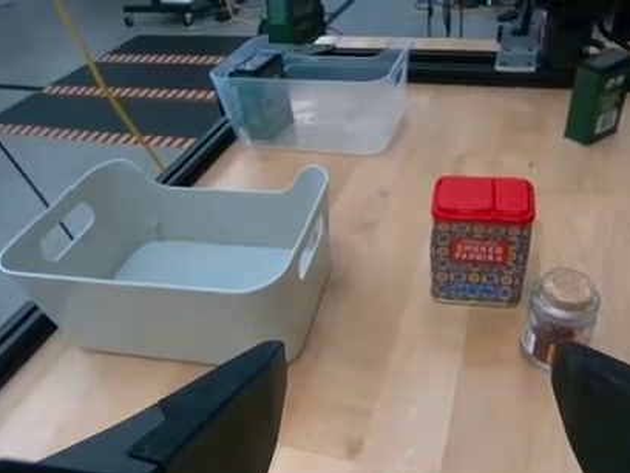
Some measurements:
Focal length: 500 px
[request] I'd like the real length of the round jar located at (564, 300), please. Reply in plain English.
[reply] In real life, the round jar located at (564, 300) is about 6.5 cm long.
[request] How far is the round jar located at (564, 300) from me, looking through this camera? Reply in plain English.
[reply] Measured from the camera, the round jar located at (564, 300) is 28.4 cm away.
[request] How far from the camera would you say the red-capped paprika tin located at (482, 206) is? Reply in plain English.
[reply] The distance from the camera to the red-capped paprika tin located at (482, 206) is 31.7 cm.
[request] Is the red-capped paprika tin located at (482, 206) more than 2.9 cm in width?
[reply] Yes
[request] What's the round jar located at (564, 300)'s width? Reply in plain English.
[reply] The width of the round jar located at (564, 300) is 3.8 cm.
